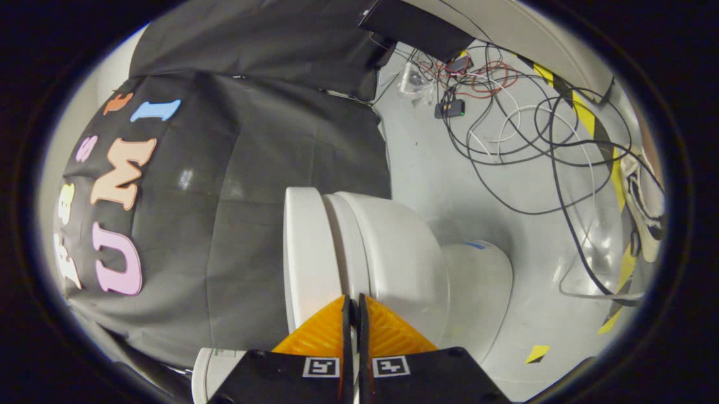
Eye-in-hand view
Q: Of the spot at (259, 71) and the small dark box near (451, 109), which sits deeper in the scene?
A: Comparing how far the spot at (259, 71) and the small dark box near (451, 109) are from the camera, the farther is the spot at (259, 71).
Q: depth of the spot at (374, 168)
Answer in m.
A: The range from the camera to the spot at (374, 168) is 0.881 meters.
Q: Estimate depth: the spot at (402, 158). Answer in m.
A: By my estimate, the spot at (402, 158) is 0.777 meters from the camera.
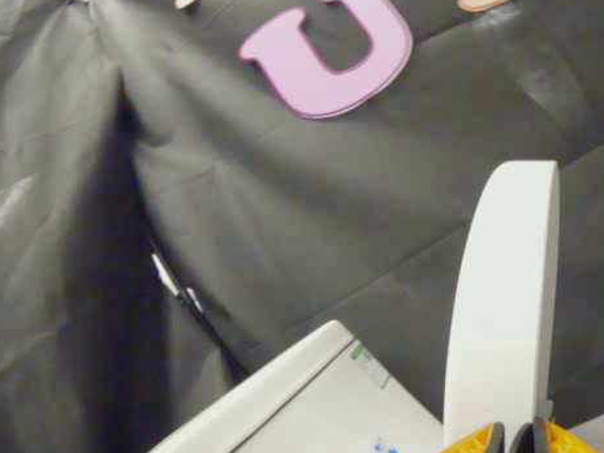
Q: Of the white cistern near (293, 436) and the spot at (276, 327), which sits deeper in the scene?
A: Comparing how far the white cistern near (293, 436) and the spot at (276, 327) are from the camera, the farther is the spot at (276, 327).
Q: depth of the spot at (414, 227)
Answer in m.
A: The range from the camera to the spot at (414, 227) is 0.672 meters.
Q: Estimate depth: the spot at (288, 313). Answer in m.
A: By my estimate, the spot at (288, 313) is 0.729 meters from the camera.
